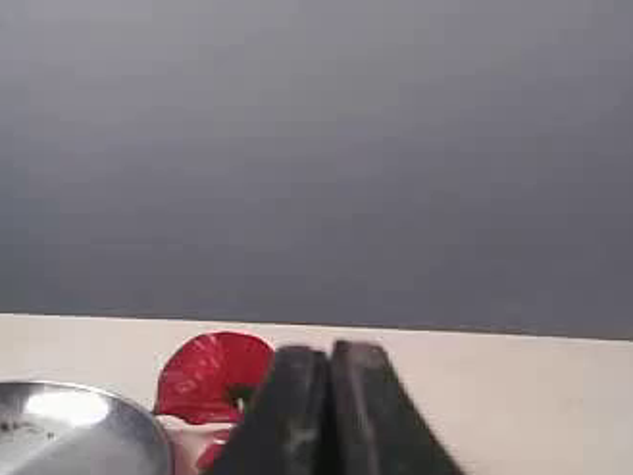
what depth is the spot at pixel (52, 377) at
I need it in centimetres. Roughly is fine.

66 cm.

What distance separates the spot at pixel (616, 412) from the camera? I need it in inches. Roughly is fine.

Depth: 22 in.

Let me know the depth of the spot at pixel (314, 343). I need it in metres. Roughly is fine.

It's 0.68 m away.

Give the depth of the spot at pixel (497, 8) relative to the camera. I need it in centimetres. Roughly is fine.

About 82 cm from the camera.

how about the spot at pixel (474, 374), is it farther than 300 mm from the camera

Yes.

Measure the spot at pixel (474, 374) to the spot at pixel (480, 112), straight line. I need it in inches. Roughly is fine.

I get 12 in.

